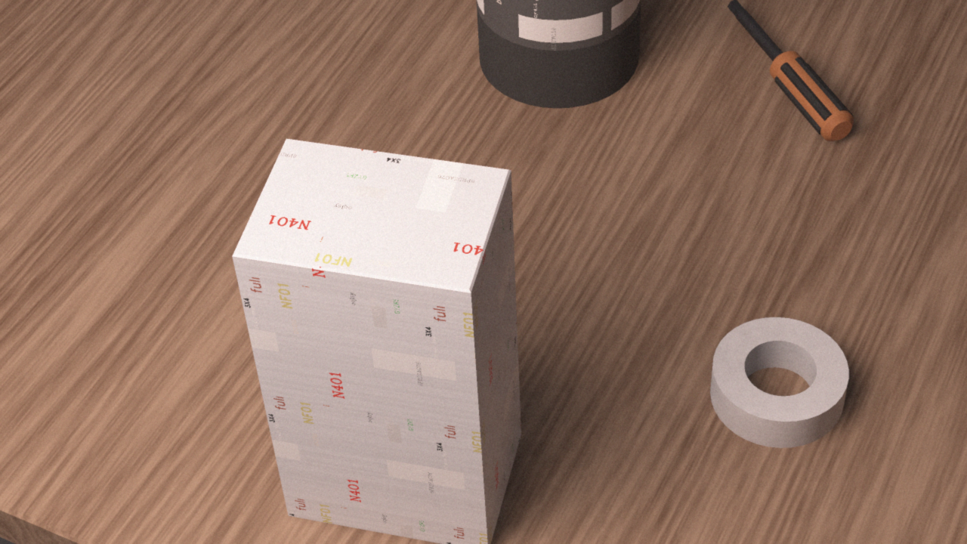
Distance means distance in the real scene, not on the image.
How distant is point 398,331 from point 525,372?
171 mm

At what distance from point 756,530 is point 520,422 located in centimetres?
11.6

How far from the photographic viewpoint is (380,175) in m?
0.644

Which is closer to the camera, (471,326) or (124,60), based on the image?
(471,326)

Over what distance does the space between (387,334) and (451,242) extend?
43mm

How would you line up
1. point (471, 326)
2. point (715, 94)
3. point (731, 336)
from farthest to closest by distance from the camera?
point (715, 94) → point (731, 336) → point (471, 326)

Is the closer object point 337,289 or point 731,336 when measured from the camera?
point 337,289

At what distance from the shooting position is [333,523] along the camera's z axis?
0.736 m

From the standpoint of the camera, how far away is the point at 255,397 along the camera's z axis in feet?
2.581

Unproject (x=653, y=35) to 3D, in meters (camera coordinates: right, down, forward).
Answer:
(0.095, -0.132, 0.950)

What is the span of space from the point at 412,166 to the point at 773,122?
0.312 m

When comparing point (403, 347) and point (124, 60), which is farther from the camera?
point (124, 60)

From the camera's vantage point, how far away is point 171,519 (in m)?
0.743

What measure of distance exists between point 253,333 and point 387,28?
35.3 centimetres

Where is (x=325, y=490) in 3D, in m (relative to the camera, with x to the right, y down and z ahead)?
(-0.066, 0.092, 0.719)

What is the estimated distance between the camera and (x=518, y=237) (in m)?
0.849

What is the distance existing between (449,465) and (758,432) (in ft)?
0.494

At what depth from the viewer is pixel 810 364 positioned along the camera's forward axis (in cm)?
77.0

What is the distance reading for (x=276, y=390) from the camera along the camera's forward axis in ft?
2.212

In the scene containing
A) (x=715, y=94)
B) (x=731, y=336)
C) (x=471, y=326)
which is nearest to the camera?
(x=471, y=326)

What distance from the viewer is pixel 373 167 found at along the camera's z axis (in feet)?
2.123

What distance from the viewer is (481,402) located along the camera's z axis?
0.656 metres

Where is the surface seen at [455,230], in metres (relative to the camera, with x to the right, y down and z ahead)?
(-0.010, -0.015, 0.623)
